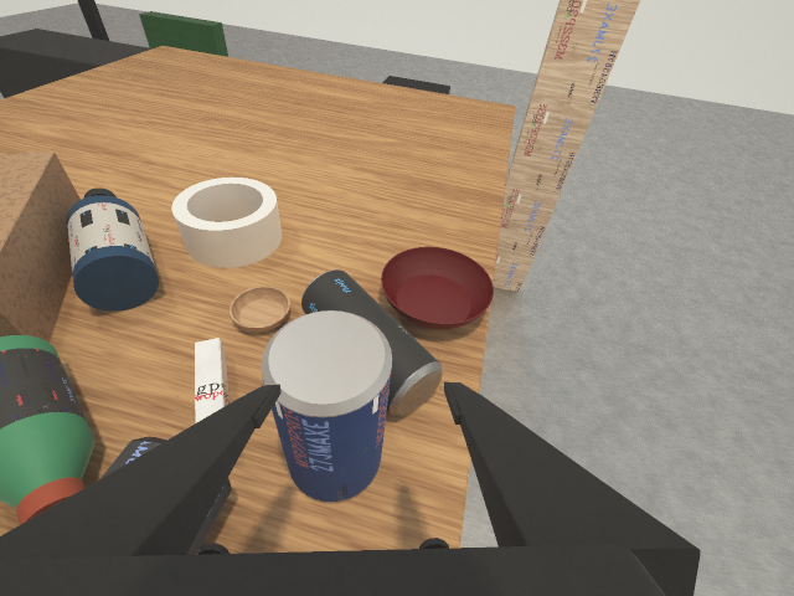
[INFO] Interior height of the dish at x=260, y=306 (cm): 1.1
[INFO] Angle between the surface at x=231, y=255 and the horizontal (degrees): 90
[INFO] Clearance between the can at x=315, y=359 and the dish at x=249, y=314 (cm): 9.4
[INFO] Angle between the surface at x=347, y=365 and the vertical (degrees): 90
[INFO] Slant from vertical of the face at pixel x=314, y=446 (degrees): 0
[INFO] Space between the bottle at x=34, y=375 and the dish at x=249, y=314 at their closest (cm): 11.9
